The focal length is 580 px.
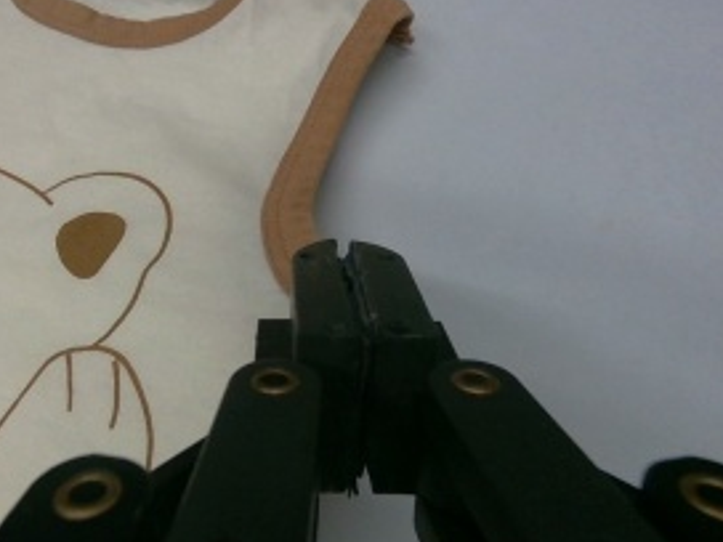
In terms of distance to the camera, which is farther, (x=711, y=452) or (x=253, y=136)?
(x=253, y=136)

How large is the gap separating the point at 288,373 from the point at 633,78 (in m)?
0.165

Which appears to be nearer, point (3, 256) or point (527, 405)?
point (527, 405)

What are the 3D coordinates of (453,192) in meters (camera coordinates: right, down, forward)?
(0.026, -0.023, 0.170)

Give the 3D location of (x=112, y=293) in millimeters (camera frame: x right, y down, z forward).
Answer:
(-69, 6, 155)

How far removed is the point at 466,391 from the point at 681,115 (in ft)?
0.493

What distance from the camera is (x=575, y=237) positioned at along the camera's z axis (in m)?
0.164

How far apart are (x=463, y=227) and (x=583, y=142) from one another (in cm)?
4.7

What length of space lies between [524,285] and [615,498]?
0.345 feet

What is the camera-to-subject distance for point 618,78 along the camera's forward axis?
188 mm

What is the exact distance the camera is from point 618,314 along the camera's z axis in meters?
0.155

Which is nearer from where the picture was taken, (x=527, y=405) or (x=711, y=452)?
(x=527, y=405)

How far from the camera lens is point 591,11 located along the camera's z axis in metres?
0.200

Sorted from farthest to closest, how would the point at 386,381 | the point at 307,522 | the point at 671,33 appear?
the point at 671,33
the point at 386,381
the point at 307,522

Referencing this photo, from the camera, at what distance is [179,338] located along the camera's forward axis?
0.491 feet

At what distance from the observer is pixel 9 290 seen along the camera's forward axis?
15.4cm

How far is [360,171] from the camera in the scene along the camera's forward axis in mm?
173

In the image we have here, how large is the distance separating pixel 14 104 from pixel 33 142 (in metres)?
0.020

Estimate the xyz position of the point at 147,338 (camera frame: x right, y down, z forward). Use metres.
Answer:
(-0.057, 0.018, 0.149)

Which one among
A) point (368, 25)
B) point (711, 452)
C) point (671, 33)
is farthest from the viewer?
point (671, 33)

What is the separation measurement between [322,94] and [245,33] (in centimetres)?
4.9

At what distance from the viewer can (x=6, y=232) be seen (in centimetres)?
16.2

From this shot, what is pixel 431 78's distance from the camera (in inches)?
7.41
